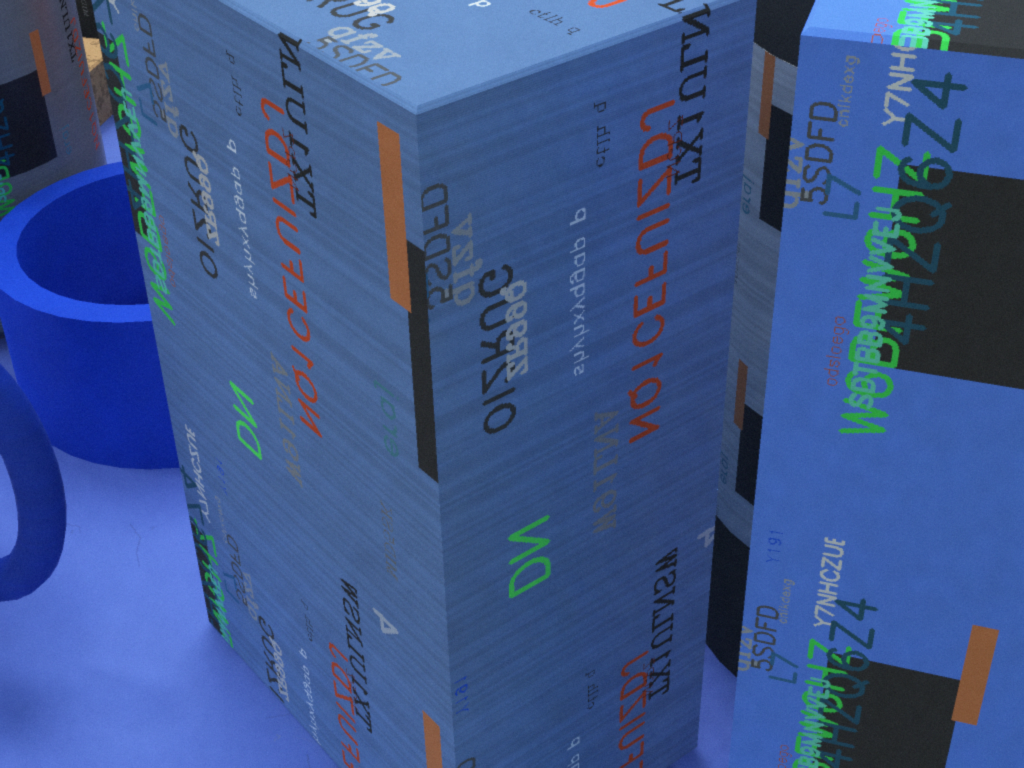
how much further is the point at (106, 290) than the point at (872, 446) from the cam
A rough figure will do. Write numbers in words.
twenty-six centimetres
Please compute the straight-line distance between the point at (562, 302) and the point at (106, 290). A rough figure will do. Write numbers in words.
twenty-seven centimetres
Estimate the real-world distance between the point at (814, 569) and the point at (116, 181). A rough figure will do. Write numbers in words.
twenty-nine centimetres
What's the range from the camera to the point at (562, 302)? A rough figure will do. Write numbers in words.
twenty-three centimetres
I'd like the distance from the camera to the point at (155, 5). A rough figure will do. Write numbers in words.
twenty-five centimetres
